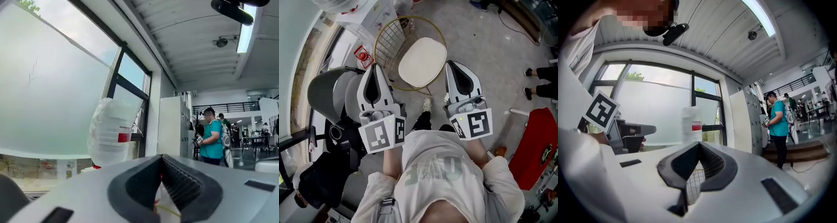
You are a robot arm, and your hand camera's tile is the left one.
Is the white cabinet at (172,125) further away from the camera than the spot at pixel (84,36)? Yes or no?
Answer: Yes
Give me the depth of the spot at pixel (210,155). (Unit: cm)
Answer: Approximately 112.4 cm
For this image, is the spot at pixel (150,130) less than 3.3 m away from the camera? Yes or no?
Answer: Yes
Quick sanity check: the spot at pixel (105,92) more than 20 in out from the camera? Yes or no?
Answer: Yes
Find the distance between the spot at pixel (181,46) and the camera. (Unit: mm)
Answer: Approximately 1585 mm
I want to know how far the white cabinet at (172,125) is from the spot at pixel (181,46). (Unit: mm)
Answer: Approximately 1609 mm
